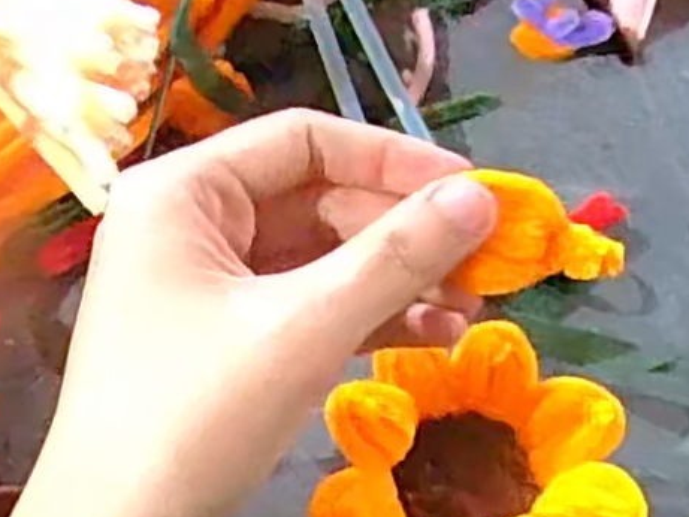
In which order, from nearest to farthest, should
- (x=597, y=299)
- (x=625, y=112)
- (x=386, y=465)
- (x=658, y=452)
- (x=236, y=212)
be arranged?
(x=236, y=212) < (x=386, y=465) < (x=658, y=452) < (x=597, y=299) < (x=625, y=112)

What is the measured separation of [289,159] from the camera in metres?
0.23

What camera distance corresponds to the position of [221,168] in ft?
0.73

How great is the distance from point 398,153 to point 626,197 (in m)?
0.16

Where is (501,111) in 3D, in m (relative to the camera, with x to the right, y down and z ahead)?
(0.060, -0.057, 0.394)

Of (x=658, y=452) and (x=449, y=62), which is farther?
(x=449, y=62)

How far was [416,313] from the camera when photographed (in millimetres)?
233

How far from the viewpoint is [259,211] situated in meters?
0.23

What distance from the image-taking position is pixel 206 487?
7.66 inches

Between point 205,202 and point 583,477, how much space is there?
13.5 centimetres

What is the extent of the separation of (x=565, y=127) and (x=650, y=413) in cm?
12.2

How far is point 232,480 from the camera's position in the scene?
19.7 cm

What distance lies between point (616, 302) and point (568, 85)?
103 millimetres

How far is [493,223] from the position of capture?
0.745 feet

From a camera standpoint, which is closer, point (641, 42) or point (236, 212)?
point (236, 212)

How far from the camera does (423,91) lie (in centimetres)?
39.0

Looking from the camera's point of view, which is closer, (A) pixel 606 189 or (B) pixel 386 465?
(B) pixel 386 465

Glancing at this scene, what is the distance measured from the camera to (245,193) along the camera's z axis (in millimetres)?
226

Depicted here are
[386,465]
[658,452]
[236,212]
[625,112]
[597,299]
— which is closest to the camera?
[236,212]

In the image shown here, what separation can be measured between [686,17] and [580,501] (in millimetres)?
248

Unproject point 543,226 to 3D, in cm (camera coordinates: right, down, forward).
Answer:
(4.6, -0.7, 23.7)

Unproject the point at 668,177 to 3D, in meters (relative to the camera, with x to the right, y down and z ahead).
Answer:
(0.118, -0.030, 0.377)

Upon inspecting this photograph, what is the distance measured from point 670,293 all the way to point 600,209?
3.8 cm
